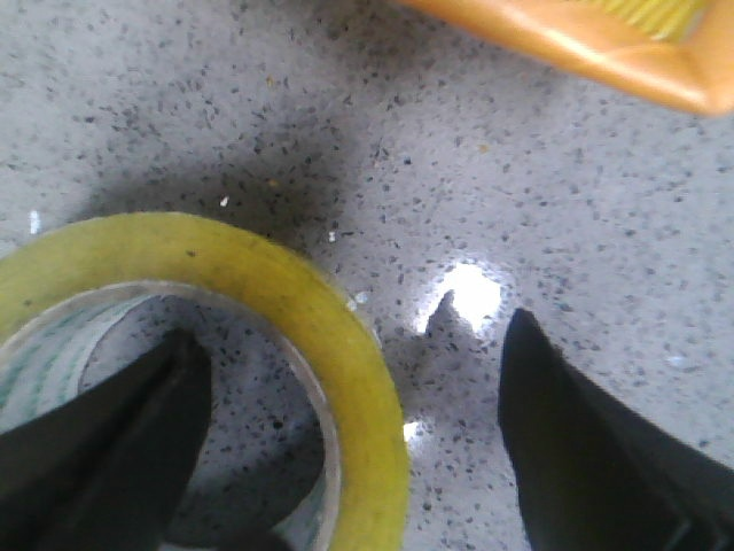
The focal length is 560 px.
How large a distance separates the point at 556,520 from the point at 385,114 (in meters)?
0.12

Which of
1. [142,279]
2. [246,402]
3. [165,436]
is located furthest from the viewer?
[246,402]

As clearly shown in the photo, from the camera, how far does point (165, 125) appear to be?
0.563 ft

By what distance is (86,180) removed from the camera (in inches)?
6.70

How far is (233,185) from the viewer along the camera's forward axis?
0.561 ft

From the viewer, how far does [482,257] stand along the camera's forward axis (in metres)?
0.17

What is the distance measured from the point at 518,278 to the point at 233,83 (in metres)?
0.11

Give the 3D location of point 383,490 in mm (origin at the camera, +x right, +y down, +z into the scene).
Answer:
(3, 51, 121)

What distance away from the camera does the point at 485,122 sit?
174 mm

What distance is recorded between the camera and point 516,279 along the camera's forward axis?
0.17m

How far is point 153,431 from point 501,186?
0.12 m

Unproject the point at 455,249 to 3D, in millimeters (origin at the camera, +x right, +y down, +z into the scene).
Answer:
(27, 0, 172)

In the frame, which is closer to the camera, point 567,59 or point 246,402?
point 567,59

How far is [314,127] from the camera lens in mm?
172

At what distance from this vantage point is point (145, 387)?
8.8 centimetres

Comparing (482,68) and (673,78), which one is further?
(482,68)

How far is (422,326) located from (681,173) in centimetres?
9.3

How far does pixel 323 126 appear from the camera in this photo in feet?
0.57

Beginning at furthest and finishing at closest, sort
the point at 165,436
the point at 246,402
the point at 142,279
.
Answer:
the point at 246,402 → the point at 142,279 → the point at 165,436

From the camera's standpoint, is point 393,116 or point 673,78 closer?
point 673,78

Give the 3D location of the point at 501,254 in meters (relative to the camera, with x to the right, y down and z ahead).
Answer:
(0.041, 0.001, 0.172)

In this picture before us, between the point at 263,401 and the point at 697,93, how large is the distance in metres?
0.13

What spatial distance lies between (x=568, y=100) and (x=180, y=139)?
0.392 ft
